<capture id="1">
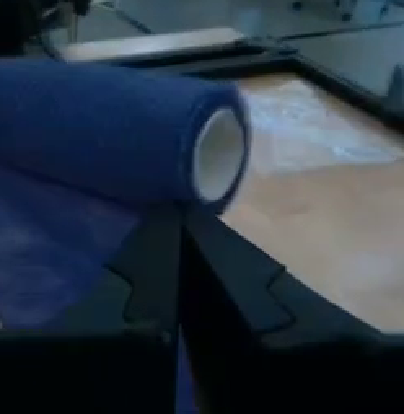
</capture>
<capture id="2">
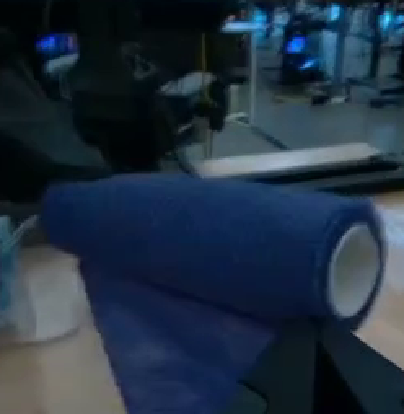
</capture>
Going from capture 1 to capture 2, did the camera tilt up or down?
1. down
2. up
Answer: 2
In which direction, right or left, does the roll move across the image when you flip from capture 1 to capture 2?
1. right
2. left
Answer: 1
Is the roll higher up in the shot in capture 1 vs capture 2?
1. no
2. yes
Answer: 2
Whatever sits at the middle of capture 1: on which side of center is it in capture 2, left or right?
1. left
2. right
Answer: 2
